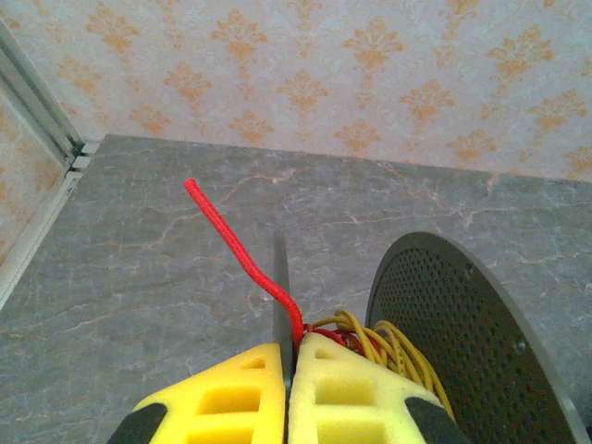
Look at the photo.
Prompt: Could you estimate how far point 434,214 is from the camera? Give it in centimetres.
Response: I'd say 44.8 cm.

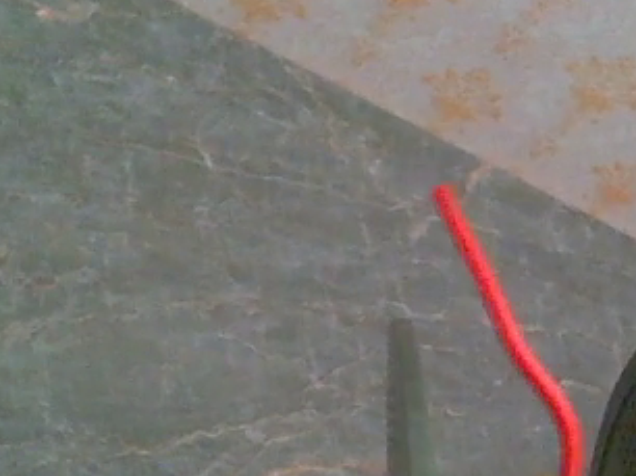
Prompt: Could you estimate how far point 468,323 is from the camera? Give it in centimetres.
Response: I'd say 50.8 cm.

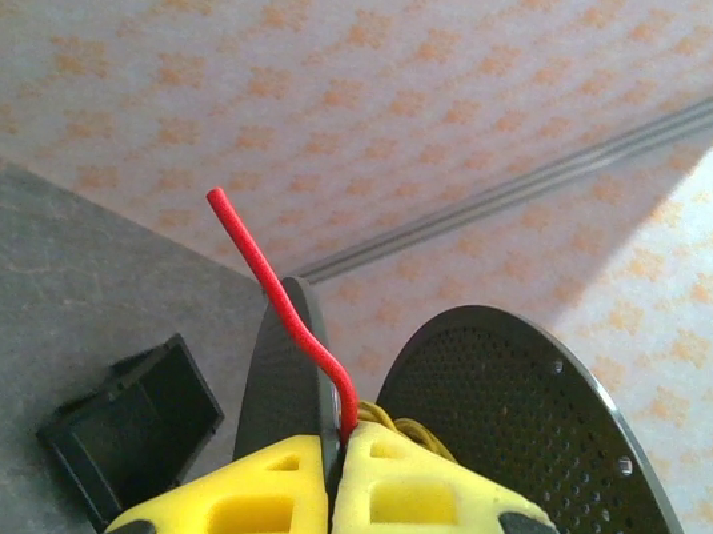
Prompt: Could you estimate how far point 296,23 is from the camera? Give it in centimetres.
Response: I'd say 51.1 cm.

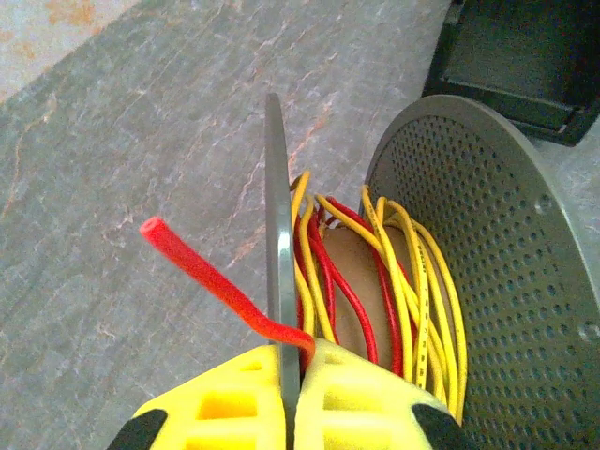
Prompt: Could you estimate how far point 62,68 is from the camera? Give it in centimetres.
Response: I'd say 41.6 cm.

